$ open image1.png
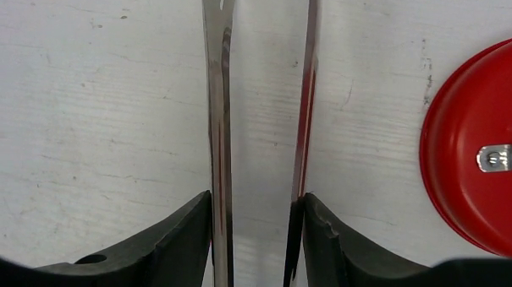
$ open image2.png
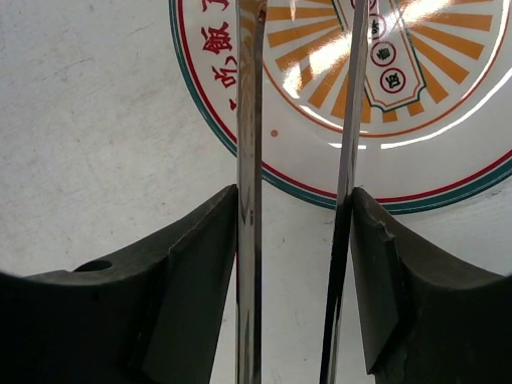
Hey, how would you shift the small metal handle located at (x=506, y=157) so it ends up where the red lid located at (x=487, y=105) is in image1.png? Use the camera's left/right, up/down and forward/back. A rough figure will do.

0 inches left; 1 inch up; 0 inches forward.

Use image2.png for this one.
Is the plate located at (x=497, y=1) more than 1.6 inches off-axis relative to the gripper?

Yes.

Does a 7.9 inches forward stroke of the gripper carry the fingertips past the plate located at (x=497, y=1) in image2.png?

Yes.

